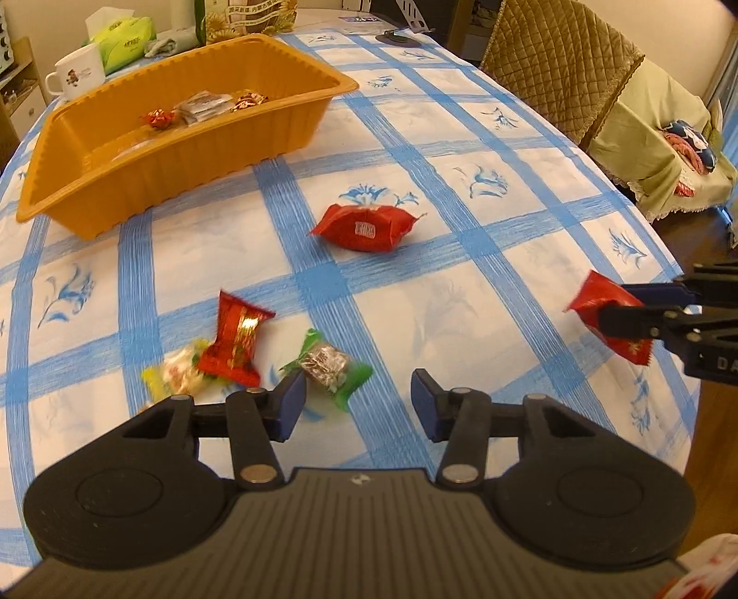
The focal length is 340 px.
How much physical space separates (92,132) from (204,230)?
0.231 m

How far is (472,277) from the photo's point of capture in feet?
0.744

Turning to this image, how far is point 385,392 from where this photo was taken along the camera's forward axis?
178mm

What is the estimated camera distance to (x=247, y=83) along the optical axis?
1.126 ft

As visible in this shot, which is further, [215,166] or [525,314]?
[215,166]

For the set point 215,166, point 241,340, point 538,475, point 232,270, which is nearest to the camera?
point 538,475

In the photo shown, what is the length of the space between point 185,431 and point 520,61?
1.063 meters

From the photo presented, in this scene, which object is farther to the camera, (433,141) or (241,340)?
(433,141)

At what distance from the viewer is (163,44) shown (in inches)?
16.48

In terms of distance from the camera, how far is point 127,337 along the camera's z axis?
0.175 meters

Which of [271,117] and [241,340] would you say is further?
[271,117]

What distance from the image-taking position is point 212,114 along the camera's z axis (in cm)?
27.3

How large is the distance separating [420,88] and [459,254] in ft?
0.952

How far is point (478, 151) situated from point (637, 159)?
172.5cm

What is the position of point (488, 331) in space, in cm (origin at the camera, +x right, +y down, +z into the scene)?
(8.0, 2.5, 20.4)

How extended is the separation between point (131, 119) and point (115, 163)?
0.192 m

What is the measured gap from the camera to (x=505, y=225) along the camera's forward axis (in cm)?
26.0

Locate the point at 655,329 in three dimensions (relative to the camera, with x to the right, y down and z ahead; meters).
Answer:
(0.159, 0.020, 0.133)

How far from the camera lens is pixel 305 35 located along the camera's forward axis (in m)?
0.504

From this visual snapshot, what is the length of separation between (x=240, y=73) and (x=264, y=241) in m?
0.263

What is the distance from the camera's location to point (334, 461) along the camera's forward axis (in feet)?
0.509

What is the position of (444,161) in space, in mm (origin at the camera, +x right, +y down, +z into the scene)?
(79, -121, 298)

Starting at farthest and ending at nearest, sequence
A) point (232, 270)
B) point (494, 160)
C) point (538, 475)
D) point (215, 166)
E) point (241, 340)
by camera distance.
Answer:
point (494, 160), point (215, 166), point (232, 270), point (241, 340), point (538, 475)
